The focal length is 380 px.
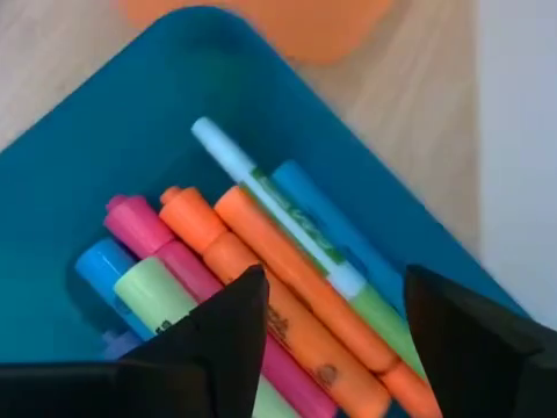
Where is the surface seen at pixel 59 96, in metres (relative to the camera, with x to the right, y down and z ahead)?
(-0.096, -0.049, 0.169)

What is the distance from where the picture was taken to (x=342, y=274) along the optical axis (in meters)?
0.137

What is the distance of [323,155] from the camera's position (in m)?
0.165

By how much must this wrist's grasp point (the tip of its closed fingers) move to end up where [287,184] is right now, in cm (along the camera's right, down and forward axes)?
(-1.2, -3.0, 3.9)

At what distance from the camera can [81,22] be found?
0.173m

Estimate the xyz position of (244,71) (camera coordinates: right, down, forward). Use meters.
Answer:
(-0.015, -0.061, 0.169)

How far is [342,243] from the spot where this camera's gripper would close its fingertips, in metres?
0.038

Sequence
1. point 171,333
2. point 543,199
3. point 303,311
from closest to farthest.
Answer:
point 171,333 → point 303,311 → point 543,199

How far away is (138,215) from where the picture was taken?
0.147 meters

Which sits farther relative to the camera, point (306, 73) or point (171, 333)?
point (306, 73)

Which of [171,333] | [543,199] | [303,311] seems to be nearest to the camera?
[171,333]

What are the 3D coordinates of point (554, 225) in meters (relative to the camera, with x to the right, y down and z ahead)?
(0.126, 0.008, 0.164)

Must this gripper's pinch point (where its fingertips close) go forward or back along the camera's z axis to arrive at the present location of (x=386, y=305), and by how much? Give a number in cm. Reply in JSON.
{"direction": "forward", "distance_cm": 3.1}

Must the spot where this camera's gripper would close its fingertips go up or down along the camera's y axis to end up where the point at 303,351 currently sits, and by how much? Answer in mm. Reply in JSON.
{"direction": "down", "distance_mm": 33}

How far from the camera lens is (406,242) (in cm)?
16.1

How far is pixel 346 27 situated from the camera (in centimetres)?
17.3

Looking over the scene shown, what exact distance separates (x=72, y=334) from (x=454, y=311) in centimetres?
14.9

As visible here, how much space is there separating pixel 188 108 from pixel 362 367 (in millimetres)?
129

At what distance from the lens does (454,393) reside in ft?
0.249

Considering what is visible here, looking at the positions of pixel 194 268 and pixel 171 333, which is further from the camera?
pixel 194 268

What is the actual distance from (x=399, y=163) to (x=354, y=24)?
6.8cm

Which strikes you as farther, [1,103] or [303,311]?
[1,103]

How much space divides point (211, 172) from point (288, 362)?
84 millimetres

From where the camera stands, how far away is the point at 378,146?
6.60 inches

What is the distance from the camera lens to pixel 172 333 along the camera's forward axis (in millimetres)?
68

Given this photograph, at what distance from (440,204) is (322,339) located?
0.080 m

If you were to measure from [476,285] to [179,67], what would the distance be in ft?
0.531
